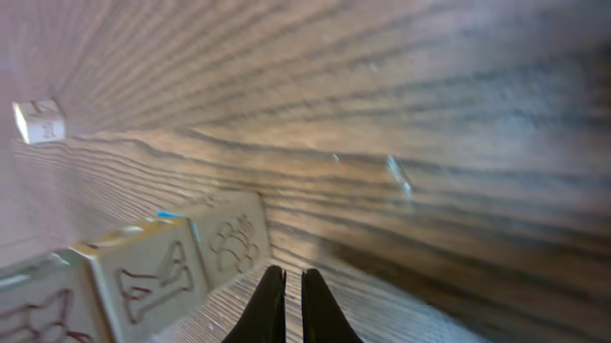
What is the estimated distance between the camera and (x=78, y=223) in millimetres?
374

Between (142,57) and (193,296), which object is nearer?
(193,296)

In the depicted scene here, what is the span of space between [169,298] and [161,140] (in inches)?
4.03

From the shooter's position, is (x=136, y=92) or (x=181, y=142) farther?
(x=136, y=92)

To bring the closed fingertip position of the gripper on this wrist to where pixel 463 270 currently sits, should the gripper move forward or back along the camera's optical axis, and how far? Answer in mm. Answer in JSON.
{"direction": "back", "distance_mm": 17}

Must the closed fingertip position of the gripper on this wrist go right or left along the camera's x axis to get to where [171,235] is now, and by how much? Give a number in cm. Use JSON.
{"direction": "left", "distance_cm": 4.1}

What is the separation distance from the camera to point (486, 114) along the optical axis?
6.7 centimetres

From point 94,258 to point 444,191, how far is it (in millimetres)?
94

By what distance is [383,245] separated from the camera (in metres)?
0.092

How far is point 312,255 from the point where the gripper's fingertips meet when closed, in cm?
2.0

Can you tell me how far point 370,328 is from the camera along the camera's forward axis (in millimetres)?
103

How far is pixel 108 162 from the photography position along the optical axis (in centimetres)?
24.3

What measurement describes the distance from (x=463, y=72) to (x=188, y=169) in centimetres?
13.4

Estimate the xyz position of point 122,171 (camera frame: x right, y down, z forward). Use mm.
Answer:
(-133, 1, 227)

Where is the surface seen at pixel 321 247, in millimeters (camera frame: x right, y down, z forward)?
(7, 27, 110)

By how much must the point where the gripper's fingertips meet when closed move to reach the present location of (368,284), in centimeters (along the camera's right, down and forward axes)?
(2.1, 0.2, 0.5)

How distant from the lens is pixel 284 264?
0.126m

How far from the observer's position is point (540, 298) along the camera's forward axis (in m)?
0.068

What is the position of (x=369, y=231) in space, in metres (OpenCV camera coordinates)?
(0.020, 0.019, 0.094)

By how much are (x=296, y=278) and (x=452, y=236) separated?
0.066m

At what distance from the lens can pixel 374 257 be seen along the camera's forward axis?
96 mm

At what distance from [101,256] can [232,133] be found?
0.065 metres

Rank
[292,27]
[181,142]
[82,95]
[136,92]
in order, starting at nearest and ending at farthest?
[292,27]
[181,142]
[136,92]
[82,95]

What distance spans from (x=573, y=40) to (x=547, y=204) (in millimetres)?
32

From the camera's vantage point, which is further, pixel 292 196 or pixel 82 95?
pixel 82 95

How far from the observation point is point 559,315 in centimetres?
6.7

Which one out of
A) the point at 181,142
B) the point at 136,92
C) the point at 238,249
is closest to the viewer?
the point at 238,249
